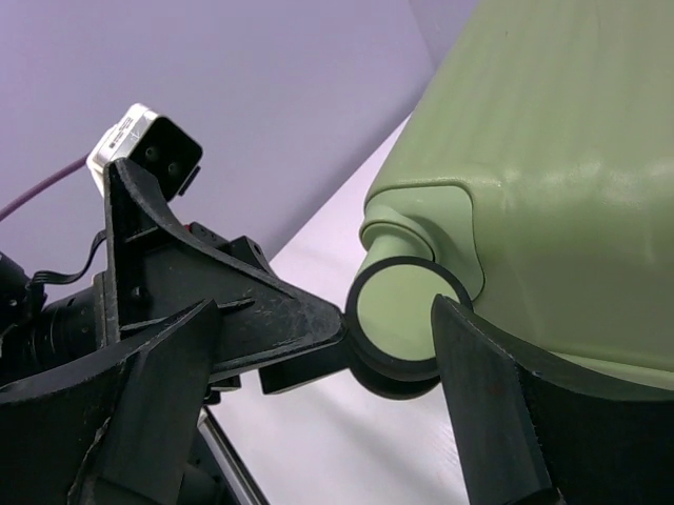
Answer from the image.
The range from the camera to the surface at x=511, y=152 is 0.186 meters.
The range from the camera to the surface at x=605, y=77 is 0.188 meters.
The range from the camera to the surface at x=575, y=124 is 0.177 meters.
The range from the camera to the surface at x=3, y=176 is 0.497 meters.
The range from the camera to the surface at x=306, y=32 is 0.661 meters.
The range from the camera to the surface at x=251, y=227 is 0.700 meters.
